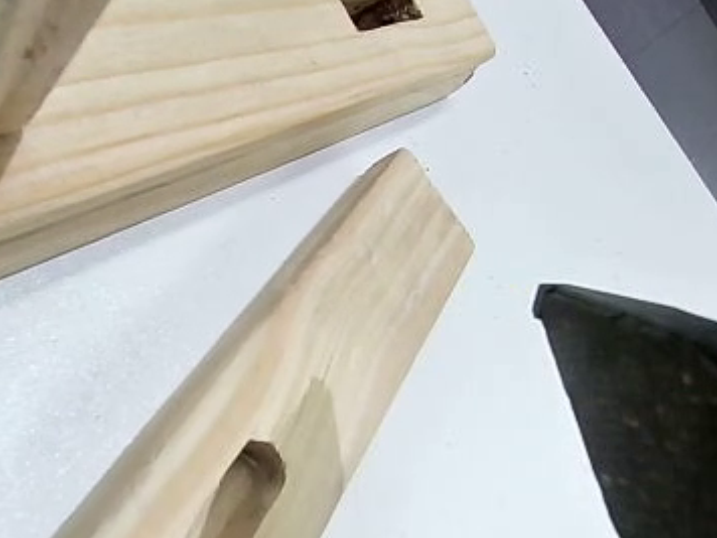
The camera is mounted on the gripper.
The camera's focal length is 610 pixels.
Question: At what distance from the camera does the board seen at (109, 79) appear? Report lengths in cm.
Answer: 11.1 centimetres or so.

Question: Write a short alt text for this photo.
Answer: Slotted wooden pieces on a white surface

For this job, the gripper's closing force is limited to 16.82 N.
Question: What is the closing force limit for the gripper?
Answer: 16.82 N

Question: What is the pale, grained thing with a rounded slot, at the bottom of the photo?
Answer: A piece of wood

Question: Nearer to camera: pixel (101, 83), or pixel (623, 329)?
Answer: Pixel (623, 329) sits closer.

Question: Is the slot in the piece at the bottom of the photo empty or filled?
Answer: The part of the slot in view looks empty.

